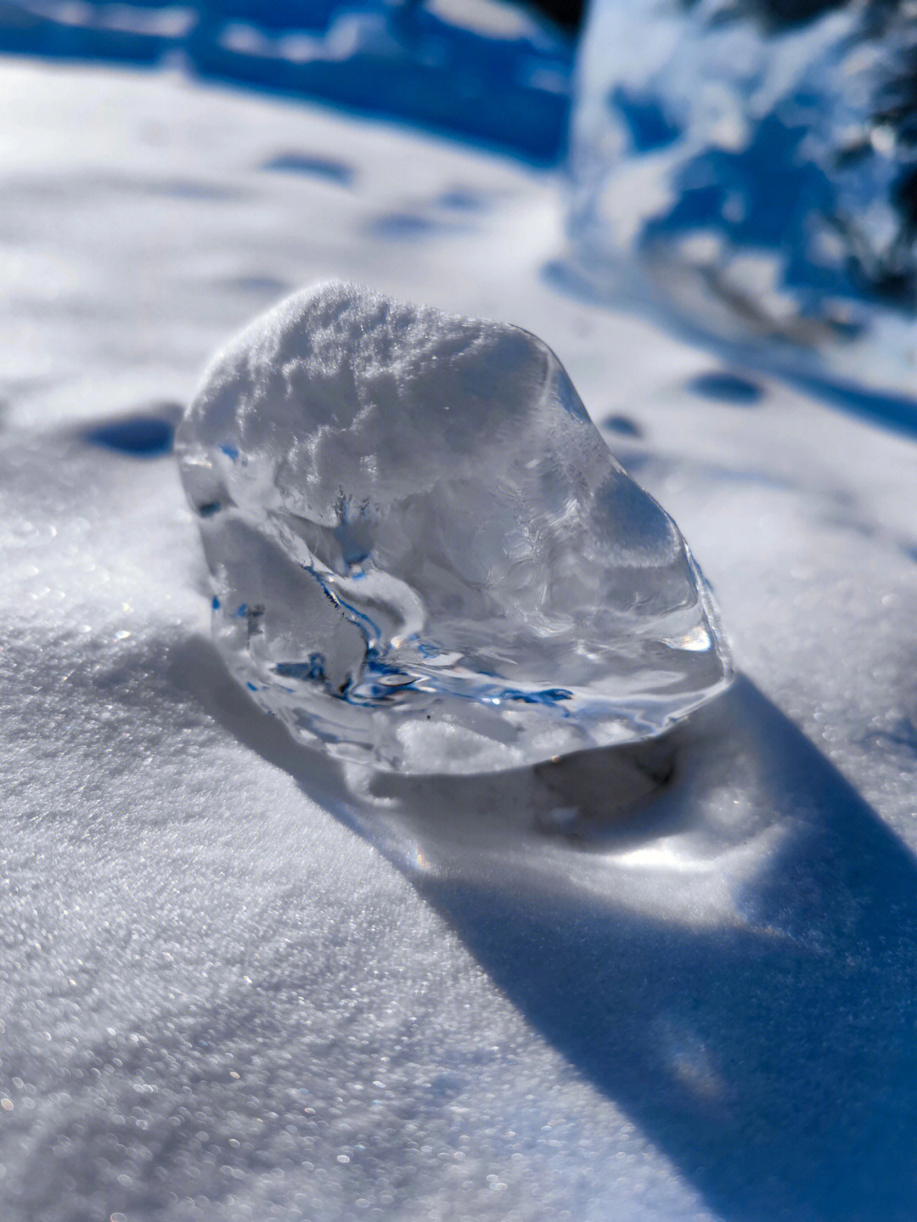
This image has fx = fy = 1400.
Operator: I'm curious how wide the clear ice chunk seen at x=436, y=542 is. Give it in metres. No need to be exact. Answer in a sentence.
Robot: It measures about 0.10 meters.
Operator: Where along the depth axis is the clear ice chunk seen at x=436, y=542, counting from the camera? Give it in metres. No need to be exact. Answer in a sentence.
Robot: It's roughly 0.24 meters from the lens.
